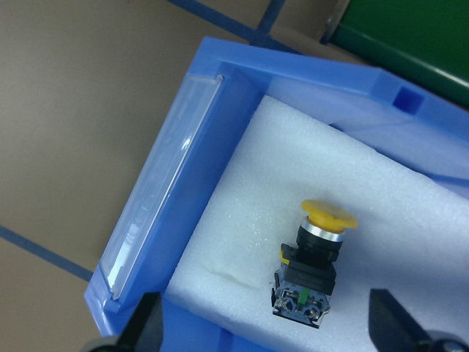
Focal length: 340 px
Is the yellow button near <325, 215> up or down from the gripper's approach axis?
up
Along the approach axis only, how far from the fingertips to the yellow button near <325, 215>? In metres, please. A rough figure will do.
0.06
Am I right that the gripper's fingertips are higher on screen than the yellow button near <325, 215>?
no
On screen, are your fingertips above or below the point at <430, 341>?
above
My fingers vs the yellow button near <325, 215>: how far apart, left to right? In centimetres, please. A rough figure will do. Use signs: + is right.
4
